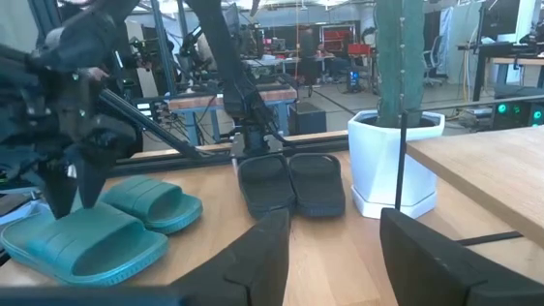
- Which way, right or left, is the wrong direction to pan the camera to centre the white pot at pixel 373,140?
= left
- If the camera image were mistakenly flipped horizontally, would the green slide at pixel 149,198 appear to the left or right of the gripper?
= right
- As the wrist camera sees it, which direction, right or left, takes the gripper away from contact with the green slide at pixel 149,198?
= right
